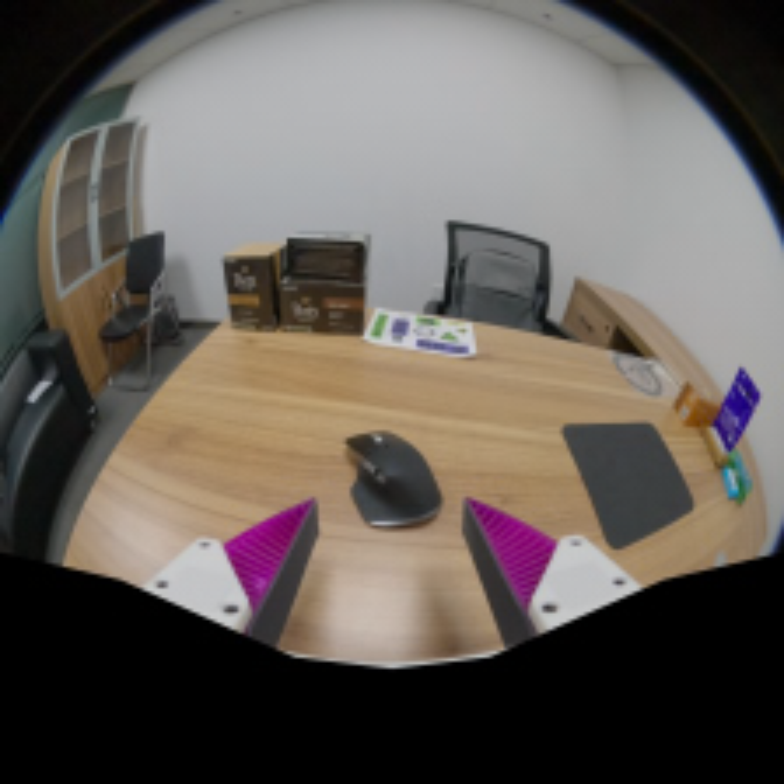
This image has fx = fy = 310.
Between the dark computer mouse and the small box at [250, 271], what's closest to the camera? the dark computer mouse
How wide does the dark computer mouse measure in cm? 7.7cm
